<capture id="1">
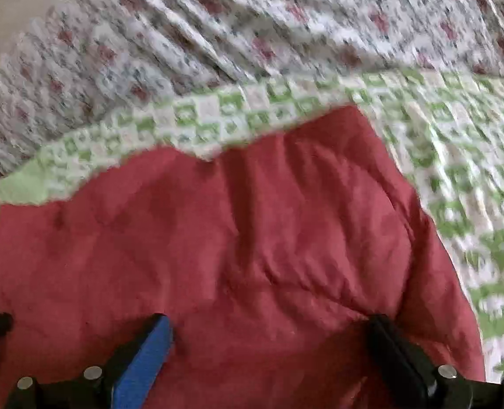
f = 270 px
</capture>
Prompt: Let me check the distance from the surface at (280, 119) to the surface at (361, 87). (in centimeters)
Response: 14.1

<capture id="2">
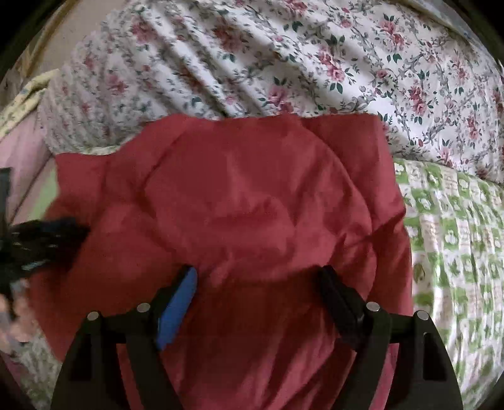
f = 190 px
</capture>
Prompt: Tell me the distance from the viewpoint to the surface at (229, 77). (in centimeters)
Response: 22.2

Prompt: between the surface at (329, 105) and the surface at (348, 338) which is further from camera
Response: surface at (329, 105)

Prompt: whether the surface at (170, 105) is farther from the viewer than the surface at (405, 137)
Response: yes

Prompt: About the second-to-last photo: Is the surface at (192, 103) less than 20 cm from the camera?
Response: no

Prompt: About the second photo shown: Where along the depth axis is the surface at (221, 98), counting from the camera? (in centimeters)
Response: 24.6

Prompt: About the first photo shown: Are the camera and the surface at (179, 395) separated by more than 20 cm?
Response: no

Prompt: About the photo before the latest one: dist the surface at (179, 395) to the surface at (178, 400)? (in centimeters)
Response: 0.2

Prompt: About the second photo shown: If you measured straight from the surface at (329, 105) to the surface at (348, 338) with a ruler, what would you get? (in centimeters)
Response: 27.3

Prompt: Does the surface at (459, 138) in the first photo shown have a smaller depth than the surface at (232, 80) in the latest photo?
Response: no

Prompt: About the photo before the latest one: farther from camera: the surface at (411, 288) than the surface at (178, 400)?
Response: yes

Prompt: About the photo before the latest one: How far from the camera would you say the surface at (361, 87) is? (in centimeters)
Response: 36.6

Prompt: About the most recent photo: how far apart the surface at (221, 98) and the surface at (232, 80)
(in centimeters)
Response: 3.4

